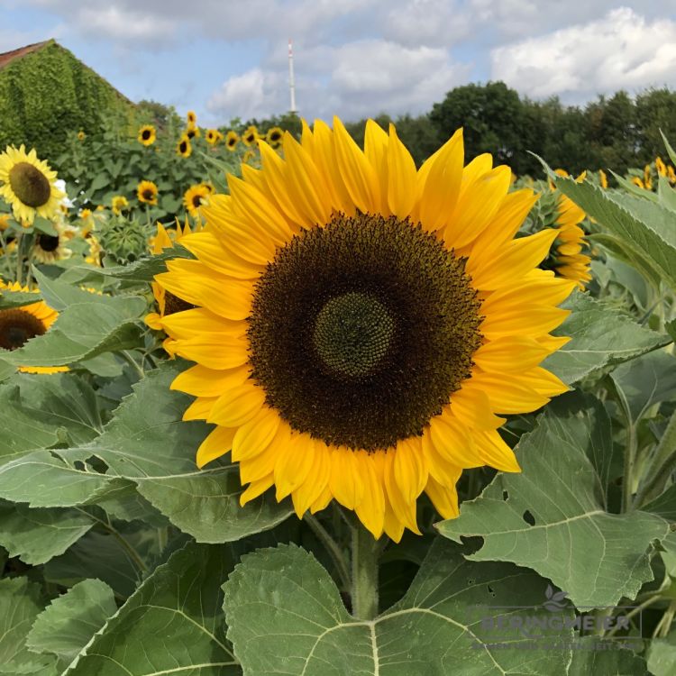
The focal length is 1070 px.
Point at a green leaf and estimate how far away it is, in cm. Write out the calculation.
Pixel: (173, 464)
Opposite edges: (121, 405), (245, 534)
Size in the image = sqrt((245 - 121)^2 + (534 - 405)^2) = 179 px
Actual size ≈ 9.9 cm
Distance from the camera = focal length * actual size / size in the image = 1070 * 9.9 / 179 = 59.2 cm
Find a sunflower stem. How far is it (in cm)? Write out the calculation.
Pixel: (364, 574)
Opposite edges: (361, 525), (365, 619)
Size in the image = sqrt((365 - 361)^2 + (619 - 525)^2) = 94 px
Actual size ≈ 5.3 cm
Distance from the camera = focal length * actual size / size in the image = 1070 * 5.3 / 94 = 60.3 cm
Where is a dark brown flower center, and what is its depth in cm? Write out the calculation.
Pixel: (363, 330)
Opposite edges: (284, 418), (441, 242)
Size in the image = sqrt((441 - 284)^2 + (418 - 242)^2) = 236 px
Actual size ≈ 13.1 cm
Distance from the camera = focal length * actual size / size in the image = 1070 * 13.1 / 236 = 59.4 cm
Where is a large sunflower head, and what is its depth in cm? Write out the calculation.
Pixel: (365, 324)
Opposite edges: (242, 501), (491, 159)
Size in the image = sqrt((491 - 242)^2 + (501 - 159)^2) = 423 px
Actual size ≈ 23.2 cm
Distance from the camera = focal length * actual size / size in the image = 1070 * 23.2 / 423 = 58.7 cm
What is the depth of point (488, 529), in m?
0.553
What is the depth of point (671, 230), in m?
0.618
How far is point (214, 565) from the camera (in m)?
0.613
